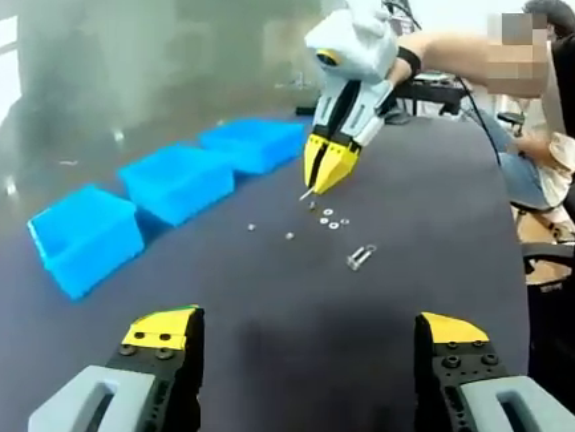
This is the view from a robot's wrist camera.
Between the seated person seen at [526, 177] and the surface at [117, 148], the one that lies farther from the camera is the seated person seen at [526, 177].
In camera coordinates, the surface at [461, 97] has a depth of 142 centimetres.
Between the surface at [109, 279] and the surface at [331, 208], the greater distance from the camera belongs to the surface at [331, 208].
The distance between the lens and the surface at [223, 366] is 16 centimetres.
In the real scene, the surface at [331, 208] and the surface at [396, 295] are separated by 15 centimetres, point to point.
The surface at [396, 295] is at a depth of 20 centimetres.
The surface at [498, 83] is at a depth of 25 centimetres.
